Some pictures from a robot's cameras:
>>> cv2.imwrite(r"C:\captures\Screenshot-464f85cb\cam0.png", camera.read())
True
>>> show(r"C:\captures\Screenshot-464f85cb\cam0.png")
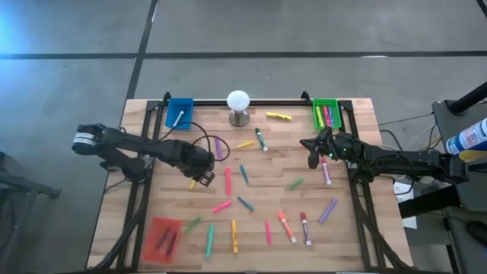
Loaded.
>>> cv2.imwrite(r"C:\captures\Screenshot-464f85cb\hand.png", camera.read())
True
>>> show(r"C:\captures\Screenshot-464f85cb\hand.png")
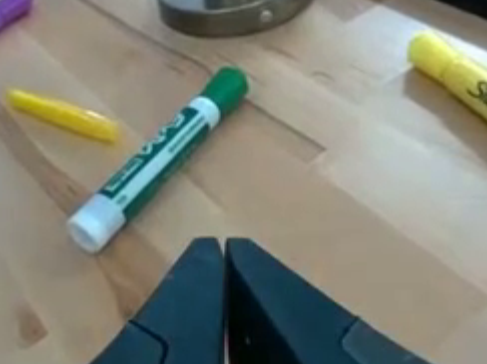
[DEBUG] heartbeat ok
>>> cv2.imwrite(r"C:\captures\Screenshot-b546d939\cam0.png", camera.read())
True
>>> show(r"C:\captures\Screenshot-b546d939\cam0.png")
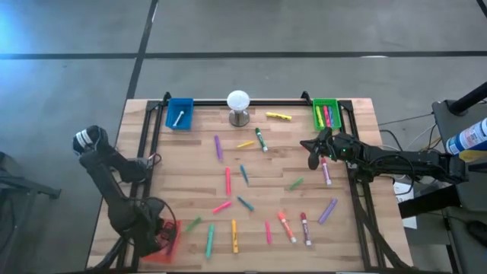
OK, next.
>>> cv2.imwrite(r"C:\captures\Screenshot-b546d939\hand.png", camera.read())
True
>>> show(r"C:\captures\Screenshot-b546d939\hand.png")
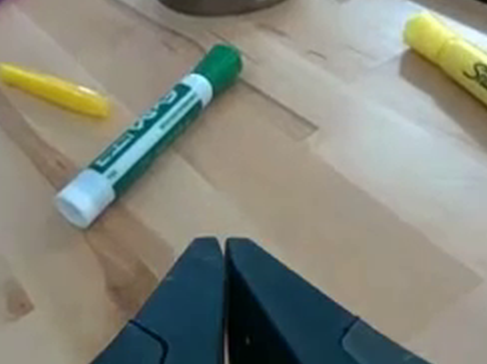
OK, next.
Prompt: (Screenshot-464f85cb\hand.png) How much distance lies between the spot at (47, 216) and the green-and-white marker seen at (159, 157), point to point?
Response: 5.9 cm.

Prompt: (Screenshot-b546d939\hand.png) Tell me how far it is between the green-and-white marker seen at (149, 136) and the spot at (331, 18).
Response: 13.6 cm.

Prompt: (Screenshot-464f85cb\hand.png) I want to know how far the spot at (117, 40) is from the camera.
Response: 39.2 cm.

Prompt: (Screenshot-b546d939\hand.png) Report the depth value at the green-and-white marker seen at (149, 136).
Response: 28.4 cm.

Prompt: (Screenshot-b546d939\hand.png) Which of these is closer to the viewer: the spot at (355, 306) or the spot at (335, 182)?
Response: The spot at (355, 306).

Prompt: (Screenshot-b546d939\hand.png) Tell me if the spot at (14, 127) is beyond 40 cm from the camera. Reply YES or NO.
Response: NO.

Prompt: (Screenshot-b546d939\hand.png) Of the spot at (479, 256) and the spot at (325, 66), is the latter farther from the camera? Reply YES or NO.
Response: YES.

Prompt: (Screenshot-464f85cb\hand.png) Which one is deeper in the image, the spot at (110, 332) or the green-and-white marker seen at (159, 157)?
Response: The green-and-white marker seen at (159, 157).

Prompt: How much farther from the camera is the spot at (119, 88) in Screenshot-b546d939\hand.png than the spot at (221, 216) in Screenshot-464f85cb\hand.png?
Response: 5.4 cm.

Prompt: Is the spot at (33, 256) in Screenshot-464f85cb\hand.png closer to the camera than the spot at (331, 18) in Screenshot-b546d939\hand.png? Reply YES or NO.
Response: YES.

